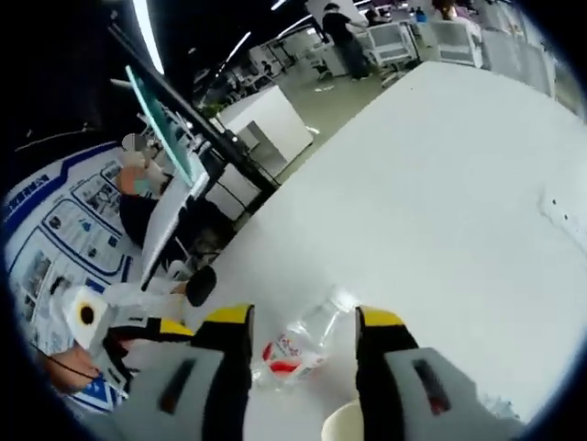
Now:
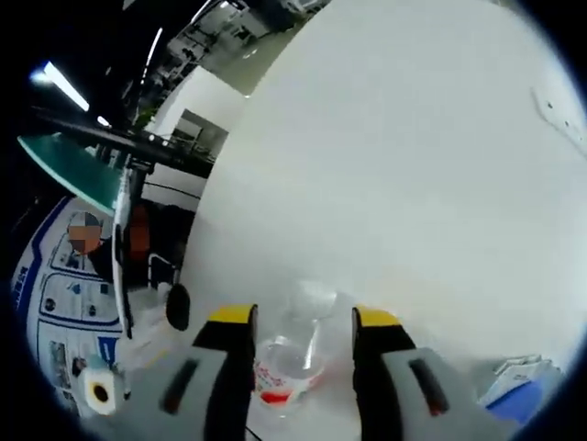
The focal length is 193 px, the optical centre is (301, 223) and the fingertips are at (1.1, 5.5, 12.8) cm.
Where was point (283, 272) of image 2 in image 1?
[309, 274]
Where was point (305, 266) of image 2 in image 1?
[332, 273]
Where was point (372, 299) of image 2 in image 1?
[378, 306]
